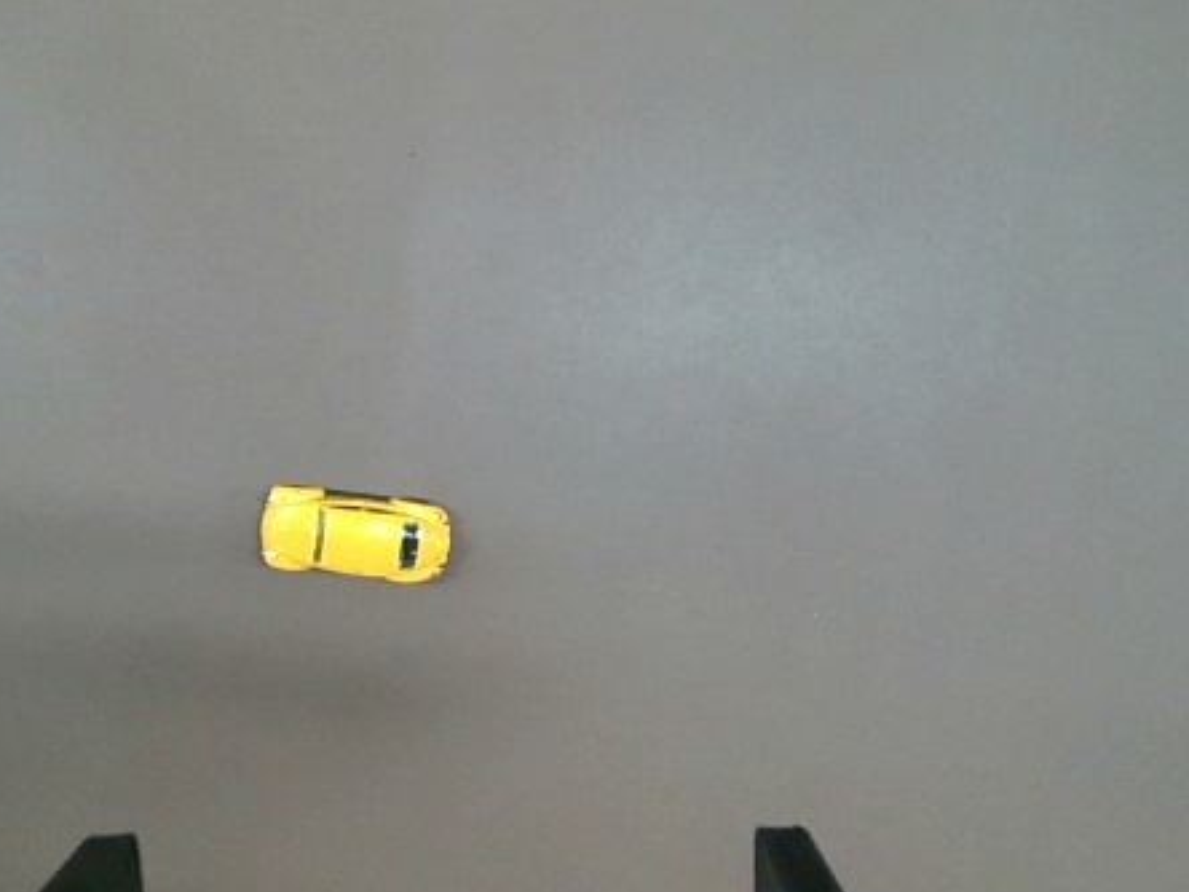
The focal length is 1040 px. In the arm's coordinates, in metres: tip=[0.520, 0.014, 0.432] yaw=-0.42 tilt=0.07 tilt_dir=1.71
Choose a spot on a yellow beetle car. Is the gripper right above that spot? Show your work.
Yellow beetle car: at (314, 529)
Where the gripper would land: (525, 530)
Error right in the image ~ -0.113 m
Error up in the image ~ 0.007 m
Image right, in the arm's axes = (cos(yaw), sin(yaw)) = (cos(-0.42), sin(-0.42)) = (0.913, -0.408)
Image up, in the arm's axes = (-sin(yaw), cos(yaw)) = (0.408, 0.913)
Move = error right * image right + error up * image up = -0.113 * (0.913, -0.408) + 0.007 * (0.408, 0.913) = (-0.100, 0.052) m
Target = tip + move = (0.520, 0.014) + (-0.100, 0.052) = (0.420, 0.066) m
Distance to move = sqrt((-0.100)**2 + 0.052**2) = 0.113 m
Lined up (within 0.02 m)? 0.113 >= 0.02, so no
